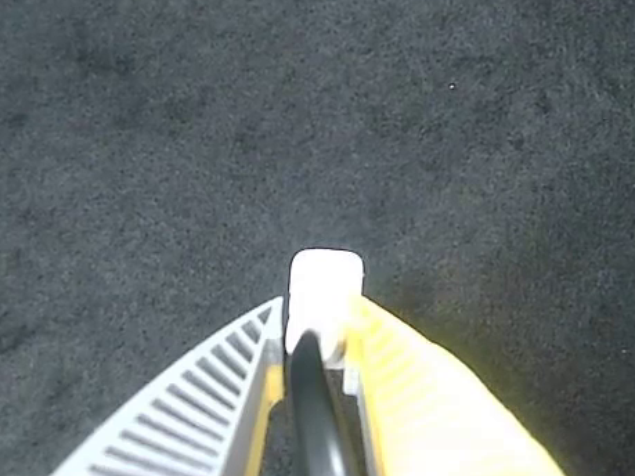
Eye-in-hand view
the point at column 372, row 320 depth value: 4.9 in
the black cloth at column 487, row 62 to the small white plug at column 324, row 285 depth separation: 2.1 in
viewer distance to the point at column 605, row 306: 6.9 in
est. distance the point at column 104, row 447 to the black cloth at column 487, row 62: 5.9 in
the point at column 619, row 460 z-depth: 6.6 in
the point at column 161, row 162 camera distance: 7.0 in
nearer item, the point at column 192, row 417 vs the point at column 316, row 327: The point at column 192, row 417
